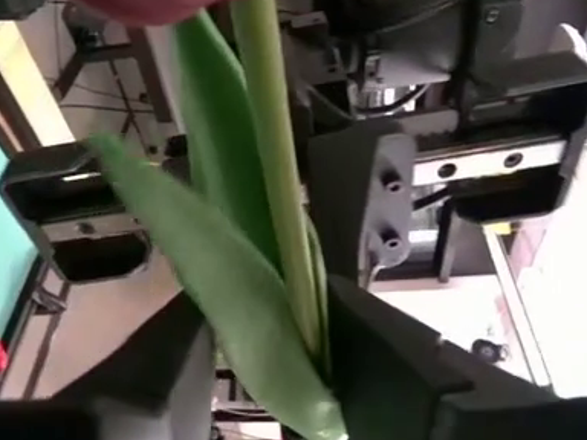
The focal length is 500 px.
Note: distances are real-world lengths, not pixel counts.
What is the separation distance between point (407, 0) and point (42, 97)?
0.69 meters

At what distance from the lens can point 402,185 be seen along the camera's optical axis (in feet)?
0.46

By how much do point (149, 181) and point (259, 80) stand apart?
28 mm

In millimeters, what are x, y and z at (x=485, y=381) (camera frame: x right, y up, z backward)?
(24, -20, -66)

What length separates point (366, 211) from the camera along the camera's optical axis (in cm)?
13.3

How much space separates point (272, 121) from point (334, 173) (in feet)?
0.21

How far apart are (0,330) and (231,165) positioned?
644 millimetres

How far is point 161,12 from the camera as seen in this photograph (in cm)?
6.3

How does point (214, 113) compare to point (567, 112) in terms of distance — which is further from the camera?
point (567, 112)

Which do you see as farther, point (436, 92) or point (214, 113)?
point (436, 92)

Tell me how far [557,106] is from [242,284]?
125 mm

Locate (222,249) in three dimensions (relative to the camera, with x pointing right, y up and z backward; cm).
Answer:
(-1.3, -0.5, -8.8)

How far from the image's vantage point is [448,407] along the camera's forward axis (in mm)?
60

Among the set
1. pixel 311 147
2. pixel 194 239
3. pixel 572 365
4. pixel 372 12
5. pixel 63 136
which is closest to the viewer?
pixel 194 239

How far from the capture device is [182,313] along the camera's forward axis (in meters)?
0.08

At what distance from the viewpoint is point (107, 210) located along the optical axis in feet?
0.51

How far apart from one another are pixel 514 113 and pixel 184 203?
12.0 cm

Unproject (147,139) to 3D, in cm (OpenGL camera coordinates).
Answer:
(-103.0, 56.5, -338.3)

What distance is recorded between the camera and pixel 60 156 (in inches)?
5.75

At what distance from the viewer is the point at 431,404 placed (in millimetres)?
63

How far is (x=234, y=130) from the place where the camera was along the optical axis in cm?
9.1

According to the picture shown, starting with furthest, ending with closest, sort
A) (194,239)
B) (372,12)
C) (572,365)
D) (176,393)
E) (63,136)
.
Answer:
(572,365)
(63,136)
(372,12)
(194,239)
(176,393)

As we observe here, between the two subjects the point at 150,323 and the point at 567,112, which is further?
the point at 567,112
